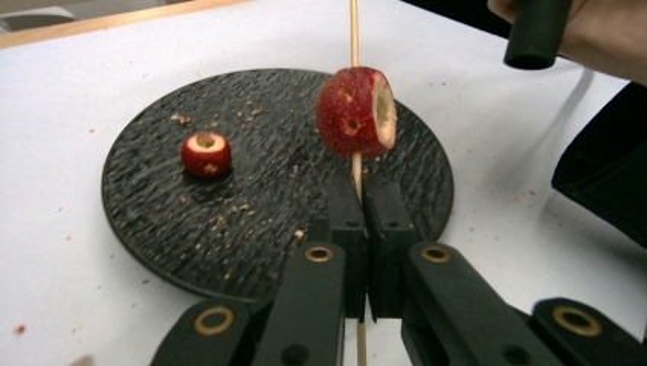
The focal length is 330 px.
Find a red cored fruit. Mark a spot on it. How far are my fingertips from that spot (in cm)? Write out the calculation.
Where the fingertips would meet: pixel (353, 202), depth ≈ 11.2 cm
Red cored fruit: pixel (356, 102), depth ≈ 8.1 cm
Forward = object depth - fingertip depth = 8.1 - 11.2 = -3.1 cm
Right of the fingertips ≈ -0.2 cm
Down from the fingertips ≈ -2.6 cm
Total distance = √(forward² + right² + down²) = √((-3.1)² + (-0.2)² + (-2.6)²) = 4.1 cm
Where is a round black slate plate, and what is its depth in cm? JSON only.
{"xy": [208, 231], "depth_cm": 17.1}
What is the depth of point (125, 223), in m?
0.16
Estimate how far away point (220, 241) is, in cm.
16.6
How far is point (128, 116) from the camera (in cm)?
25.3
